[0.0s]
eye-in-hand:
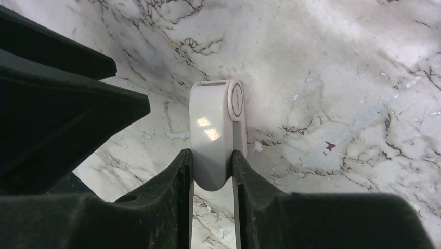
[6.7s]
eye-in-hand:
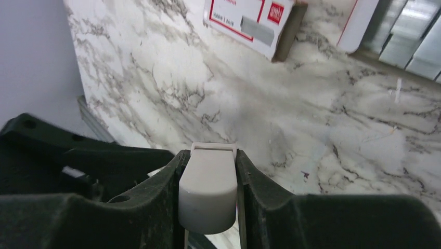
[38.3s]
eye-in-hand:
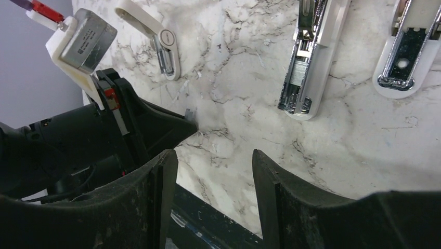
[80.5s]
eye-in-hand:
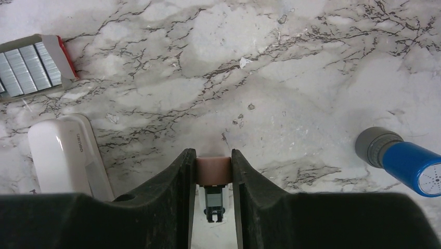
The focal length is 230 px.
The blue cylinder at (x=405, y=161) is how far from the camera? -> Around 14.7 cm.
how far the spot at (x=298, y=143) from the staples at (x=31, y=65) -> My estimate is 23.2 cm.
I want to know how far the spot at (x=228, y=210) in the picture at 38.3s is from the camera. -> Roughly 29.0 cm.
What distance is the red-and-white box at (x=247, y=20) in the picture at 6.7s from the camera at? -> The depth is 14.8 cm.
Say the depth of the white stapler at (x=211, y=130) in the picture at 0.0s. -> I'd estimate 12.9 cm.
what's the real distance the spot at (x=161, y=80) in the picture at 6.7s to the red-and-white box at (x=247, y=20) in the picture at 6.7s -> Roughly 15.5 cm.
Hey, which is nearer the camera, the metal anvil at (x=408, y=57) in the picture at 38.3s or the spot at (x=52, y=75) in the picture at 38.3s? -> The metal anvil at (x=408, y=57) in the picture at 38.3s.
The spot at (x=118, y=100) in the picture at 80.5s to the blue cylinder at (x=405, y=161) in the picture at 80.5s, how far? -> Looks like 22.0 cm.
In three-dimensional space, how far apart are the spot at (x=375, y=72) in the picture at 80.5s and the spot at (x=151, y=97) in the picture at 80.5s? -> I'd say 18.6 cm.
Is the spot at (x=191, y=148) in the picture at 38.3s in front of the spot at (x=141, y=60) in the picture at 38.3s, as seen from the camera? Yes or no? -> Yes.
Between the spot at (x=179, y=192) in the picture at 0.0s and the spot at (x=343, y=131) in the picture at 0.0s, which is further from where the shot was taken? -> The spot at (x=343, y=131) in the picture at 0.0s, it's more distant.
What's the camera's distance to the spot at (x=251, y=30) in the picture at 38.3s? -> 22.2 cm from the camera.
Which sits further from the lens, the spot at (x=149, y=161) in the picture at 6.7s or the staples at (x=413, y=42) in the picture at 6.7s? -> The spot at (x=149, y=161) in the picture at 6.7s is further away.
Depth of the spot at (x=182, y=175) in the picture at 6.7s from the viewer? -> 10.4 cm, roughly.
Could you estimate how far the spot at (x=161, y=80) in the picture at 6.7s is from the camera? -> 27.4 cm or so.
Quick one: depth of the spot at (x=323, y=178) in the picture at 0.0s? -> I'd estimate 15.1 cm.
